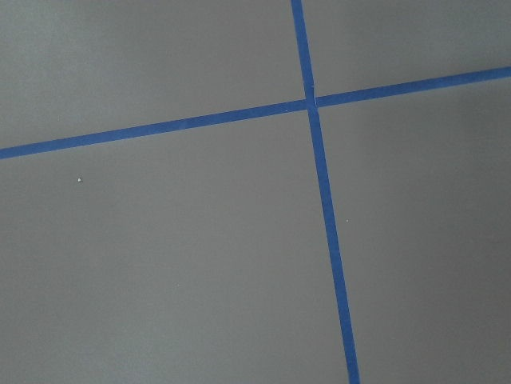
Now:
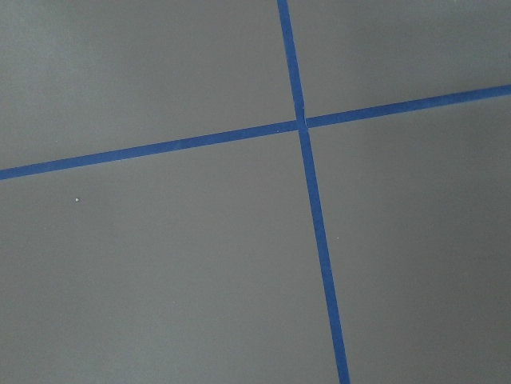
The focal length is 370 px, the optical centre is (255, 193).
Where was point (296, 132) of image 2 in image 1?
[305, 111]
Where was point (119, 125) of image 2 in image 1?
[123, 103]
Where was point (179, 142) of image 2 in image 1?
[184, 122]
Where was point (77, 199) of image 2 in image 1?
[79, 179]
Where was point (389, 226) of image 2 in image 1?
[399, 209]
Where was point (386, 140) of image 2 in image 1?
[397, 120]
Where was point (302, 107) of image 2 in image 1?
[311, 86]
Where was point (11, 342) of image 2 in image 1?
[11, 326]
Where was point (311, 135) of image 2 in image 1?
[321, 115]
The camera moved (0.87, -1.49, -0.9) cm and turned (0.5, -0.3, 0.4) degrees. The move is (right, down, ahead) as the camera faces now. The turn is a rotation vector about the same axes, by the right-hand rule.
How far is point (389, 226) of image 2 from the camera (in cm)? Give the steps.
In image 1: (399, 209)
Lens distortion: small
With the camera's turn undone = (399, 209) rotated by (-0.5, 0.3, -0.4) degrees = (401, 211)
Disparity in y = 211 - 226 = -15 px
Pixels from centre = 211 - 193 = 18 px
Depth = (focal length * move down - pixels from centre * move ahead) / disparity = (370 * (-1.49) - 18 * (-0.9)) / (-15) = (-551.3 - (-16.2)) / (-15) = -535.1 / (-15) = 35.7 cm
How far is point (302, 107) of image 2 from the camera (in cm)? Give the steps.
In image 1: (311, 86)
Lens distortion: small
With the camera's turn undone = (311, 86) rotated by (-0.5, 0.3, -0.4) degrees = (312, 89)
Disparity in y = 89 - 107 = -18 px
Pixels from centre = 89 - 193 = -104 px
Depth = (focal length * move down - pixels from centre * move ahead) / disparity = (370 * (-1.49) - (-104) * (-0.9)) / (-18) = (-551.3 - 93.6) / (-18) = -644.9 / (-18) = 35.8 cm
